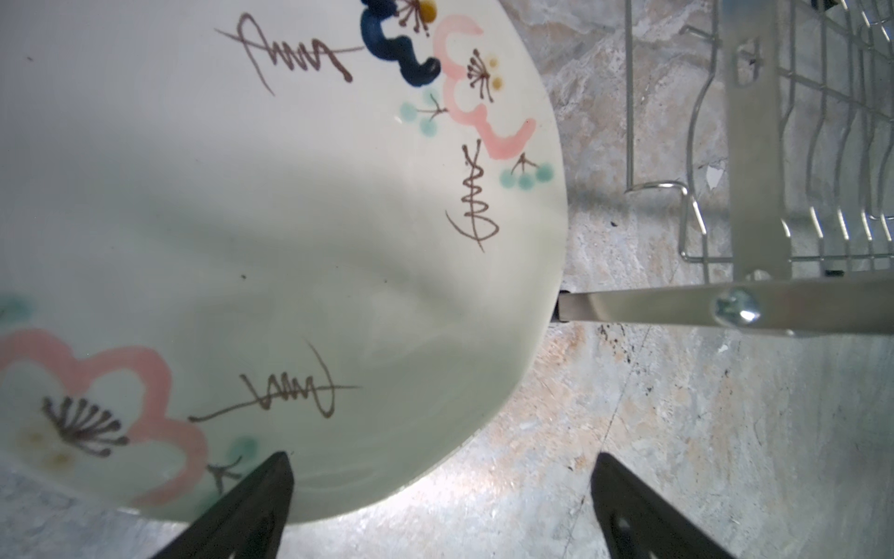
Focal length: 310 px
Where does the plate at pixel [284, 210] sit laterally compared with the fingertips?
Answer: Left: 2.1 inches
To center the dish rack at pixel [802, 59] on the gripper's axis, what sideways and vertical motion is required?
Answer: Right: 12.2 inches and up: 5.1 inches
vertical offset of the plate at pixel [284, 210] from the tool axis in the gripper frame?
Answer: Up: 2.4 inches
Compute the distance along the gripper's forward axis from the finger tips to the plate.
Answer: 1.9 inches
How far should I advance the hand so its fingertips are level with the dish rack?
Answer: 10.0 inches
